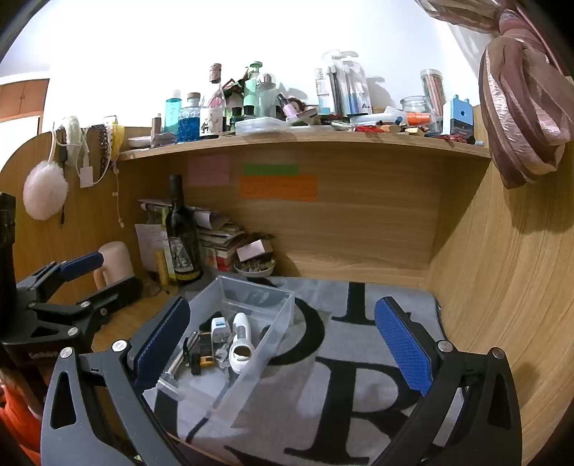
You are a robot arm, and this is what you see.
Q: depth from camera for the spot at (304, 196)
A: 549 mm
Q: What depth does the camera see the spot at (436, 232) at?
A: 459 mm
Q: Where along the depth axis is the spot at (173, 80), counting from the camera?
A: 549 mm
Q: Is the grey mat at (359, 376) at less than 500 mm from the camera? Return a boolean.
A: True
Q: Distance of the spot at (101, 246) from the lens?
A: 405 mm
